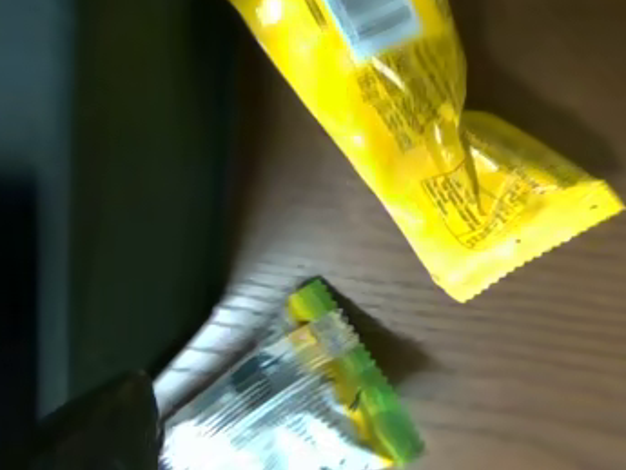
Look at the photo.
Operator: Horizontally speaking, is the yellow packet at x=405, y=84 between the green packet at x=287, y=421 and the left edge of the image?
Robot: no
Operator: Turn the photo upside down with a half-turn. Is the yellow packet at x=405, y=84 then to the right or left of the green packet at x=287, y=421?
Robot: left
